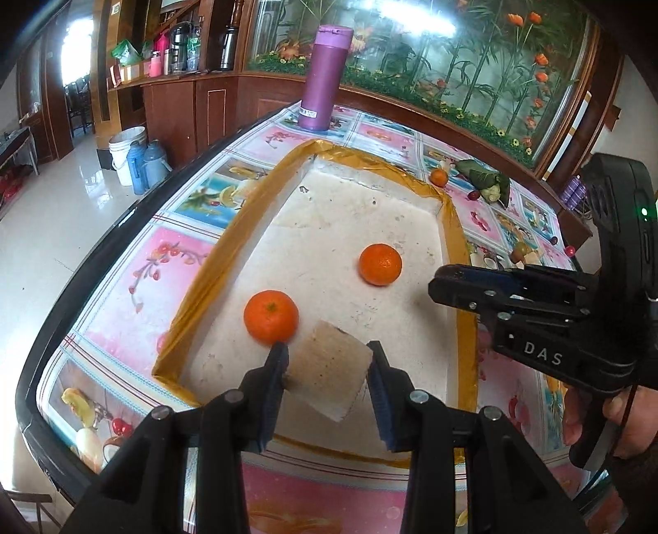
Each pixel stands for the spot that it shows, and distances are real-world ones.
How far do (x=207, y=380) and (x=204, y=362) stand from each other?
0.50 inches

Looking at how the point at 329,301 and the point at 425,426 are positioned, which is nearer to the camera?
the point at 425,426

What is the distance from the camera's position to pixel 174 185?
23.8 centimetres

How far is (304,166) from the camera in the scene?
0.862 ft

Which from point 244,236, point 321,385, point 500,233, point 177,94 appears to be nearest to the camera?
point 321,385

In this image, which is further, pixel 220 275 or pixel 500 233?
pixel 500 233

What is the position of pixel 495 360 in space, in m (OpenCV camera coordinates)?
(0.162, 0.073, 0.193)

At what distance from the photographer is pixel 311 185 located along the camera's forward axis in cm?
27.7

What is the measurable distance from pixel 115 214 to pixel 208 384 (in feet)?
5.50

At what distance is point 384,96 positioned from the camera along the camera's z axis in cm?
97.9

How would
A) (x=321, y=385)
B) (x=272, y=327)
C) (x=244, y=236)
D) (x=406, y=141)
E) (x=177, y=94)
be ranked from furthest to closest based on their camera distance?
(x=177, y=94), (x=406, y=141), (x=244, y=236), (x=272, y=327), (x=321, y=385)

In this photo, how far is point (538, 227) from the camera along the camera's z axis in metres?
0.44

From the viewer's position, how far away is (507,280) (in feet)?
0.47

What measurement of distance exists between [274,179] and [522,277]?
21.4cm

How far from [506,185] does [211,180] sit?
51.1cm

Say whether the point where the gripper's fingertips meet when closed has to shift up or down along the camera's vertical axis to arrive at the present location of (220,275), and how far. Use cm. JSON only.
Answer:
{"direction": "up", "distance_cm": 4.0}

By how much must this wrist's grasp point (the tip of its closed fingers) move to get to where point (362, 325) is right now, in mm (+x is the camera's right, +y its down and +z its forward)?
(28, -3, 57)

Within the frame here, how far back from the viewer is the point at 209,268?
141 millimetres

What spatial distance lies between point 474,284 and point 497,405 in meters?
0.12

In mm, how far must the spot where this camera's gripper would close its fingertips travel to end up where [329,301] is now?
66

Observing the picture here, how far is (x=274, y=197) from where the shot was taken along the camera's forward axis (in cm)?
21.7

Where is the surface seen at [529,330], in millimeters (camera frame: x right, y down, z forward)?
(90, 21, 82)

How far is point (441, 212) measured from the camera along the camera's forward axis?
0.28 metres

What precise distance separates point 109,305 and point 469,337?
0.28 meters

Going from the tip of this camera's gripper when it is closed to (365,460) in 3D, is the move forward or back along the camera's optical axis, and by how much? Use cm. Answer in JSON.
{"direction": "back", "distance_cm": 3.5}

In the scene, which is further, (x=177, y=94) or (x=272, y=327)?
(x=177, y=94)

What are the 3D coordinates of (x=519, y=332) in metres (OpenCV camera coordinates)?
(0.086, 0.022, 0.086)
